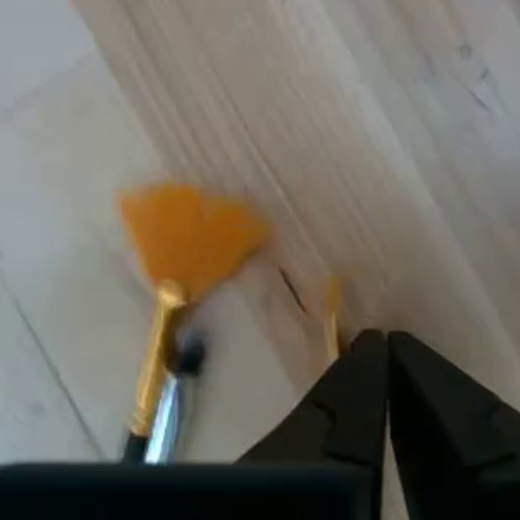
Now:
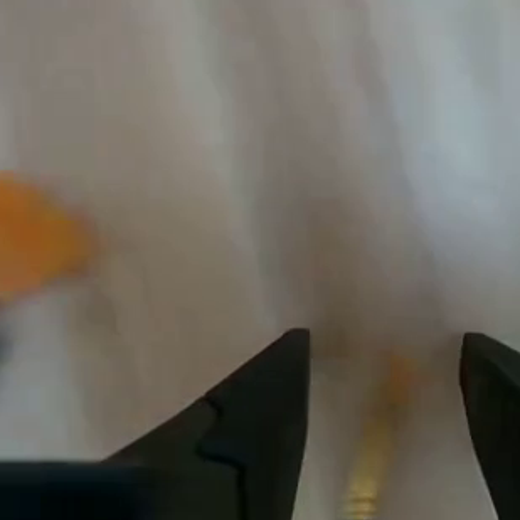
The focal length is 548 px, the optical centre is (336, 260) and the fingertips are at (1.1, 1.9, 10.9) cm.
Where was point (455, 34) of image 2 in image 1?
out of view
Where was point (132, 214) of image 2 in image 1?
[292, 182]
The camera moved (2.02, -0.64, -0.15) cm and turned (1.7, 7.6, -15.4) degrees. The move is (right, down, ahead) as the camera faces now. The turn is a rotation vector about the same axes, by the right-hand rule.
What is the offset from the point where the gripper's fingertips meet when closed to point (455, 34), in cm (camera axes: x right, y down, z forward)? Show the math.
Match in image 1: out of view, so can't triangulate
Depth by eye ≈ 10.3 cm
Right of the camera = (x - centre x) · depth / focal length = (455 - 336) · 10.3 / 548 = 2.2 cm
Down from the camera = (y - centre y) · depth / focal length = (34 - 260) · 10.3 / 548 = -4.2 cm
Offset = (right, down, depth) - fingertips = (2.2, -4.2, 10.3) - (1.1, 1.9, 10.9) = (1.1, -6.1, -0.6) cm
Is that point where the fingertips would close? no
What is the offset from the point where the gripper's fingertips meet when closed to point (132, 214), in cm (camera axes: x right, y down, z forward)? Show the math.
Match in image 1: (292, 182)
Lens distortion: small
Corrected for the turn = (292, 182) rotated by (-1.7, -7.6, 15.4) degrees = (239, 178)
Shift in x = 239 - 132 = 107 px
Pixels from centre = 239 - 336 = -97 px
Depth = (focal length · move right - pixels from centre · move ahead) / shift = (548 · 2.02 - (-97) · (-0.15)) / 107 = (1106.96 - 14.55) / 107 = 1092.41 / 107 = 10.2 cm
Right of the camera = (x - centre x) · depth / focal length = (132 - 336) · 10.2 / 548 = -3.8 cm
Down from the camera = (y - centre y) · depth / focal length = (214 - 260) · 10.2 / 548 = -0.9 cm
Offset = (right, down, depth) - fingertips = (-3.8, -0.9, 10.2) - (1.1, 1.9, 10.9) = (-4.9, -2.8, -0.7) cm
Is that point where the fingertips would close? no
